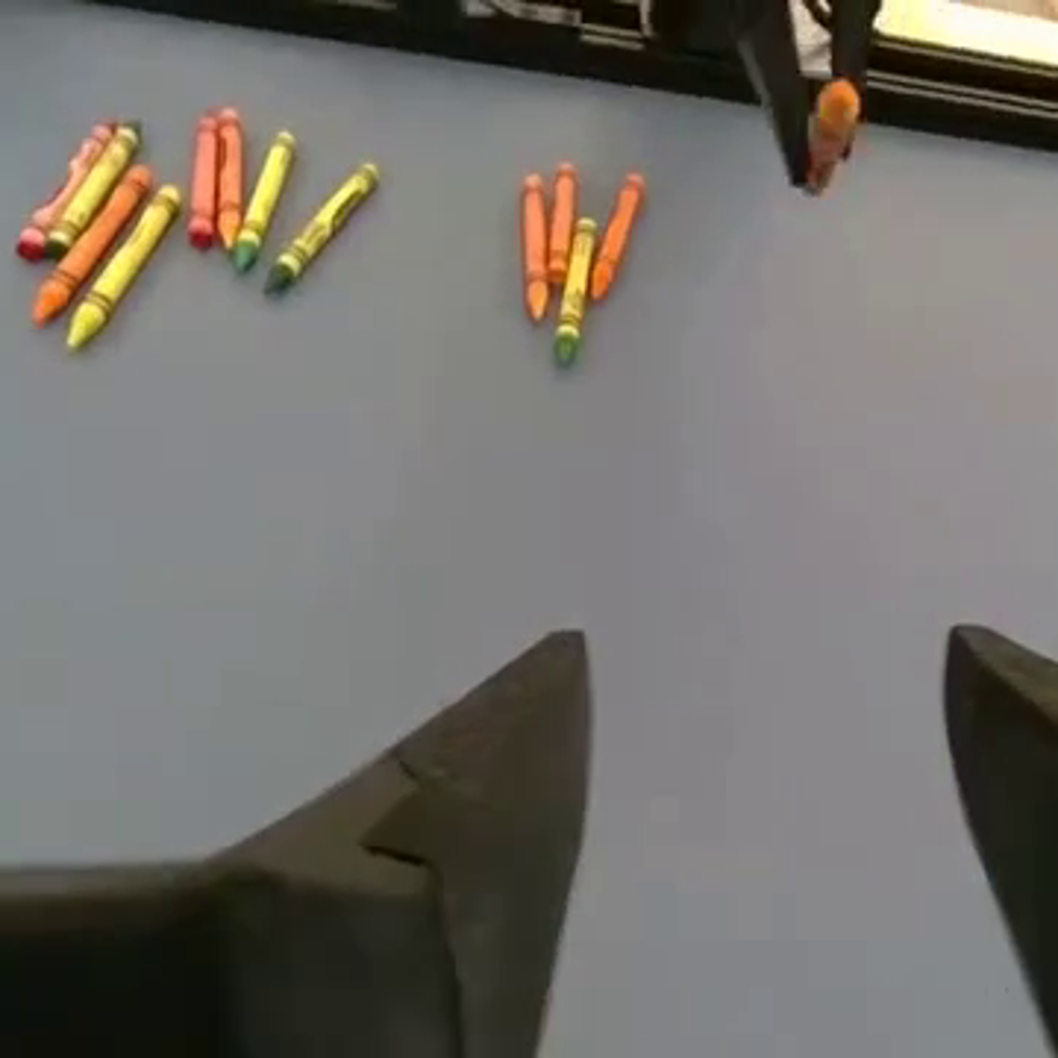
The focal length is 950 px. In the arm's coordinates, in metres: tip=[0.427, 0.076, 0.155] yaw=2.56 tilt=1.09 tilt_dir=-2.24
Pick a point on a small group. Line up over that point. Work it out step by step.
Small group: pixel (571, 242)
Spot straight below the gripper: (606, 1030)
Error right in the picture ≈ -0.034 m
Error up in the picture ≈ 0.299 m
Picture right, in the arm's axes = (cos(yaw), sin(yaw)) = (cos(2.56), sin(2.56)) = (-0.836, 0.549)
Picture up, in the arm's axes = (-sin(yaw), cos(yaw)) = (-0.549, -0.836)
Move = error right · picture right + error up · picture up = -0.034 · (-0.836, 0.549) + 0.299 · (-0.549, -0.836) = (-0.136, -0.269) m
New position = tip + move = (0.427, 0.076) + (-0.136, -0.269) = (0.291, -0.193) m
Distance to move = √((-0.136)² + (-0.269)²) = 0.301 m
Lined up to begin with (within 0.02 m)? 0.301 ≥ 0.02, so no
